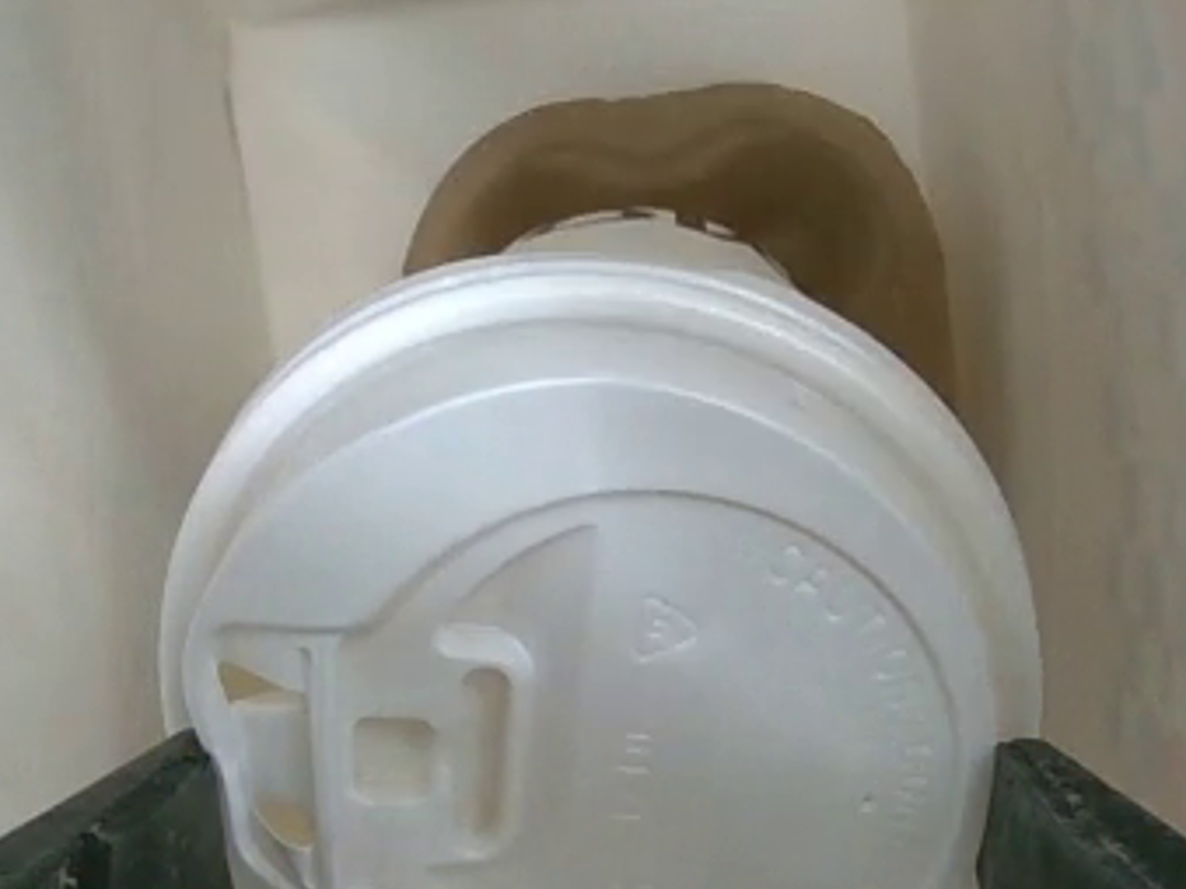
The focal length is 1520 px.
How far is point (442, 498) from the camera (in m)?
0.13
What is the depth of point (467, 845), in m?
0.15
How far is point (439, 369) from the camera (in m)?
0.13
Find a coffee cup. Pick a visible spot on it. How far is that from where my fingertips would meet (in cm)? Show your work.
Where the fingertips would meet: pixel (604, 769), depth: about 14.9 cm
Coffee cup: pixel (603, 610), depth: about 13.7 cm
Forward = object depth - fingertip depth = 13.7 - 14.9 = -1.2 cm
Right of the fingertips: about 0.1 cm
Down from the fingertips: about -1.6 cm
Distance = sqrt(forward^2 + right^2 + down^2) = sqrt((-1.2)^2 + 0.1^2 + (-1.6)^2) = 2.0 cm
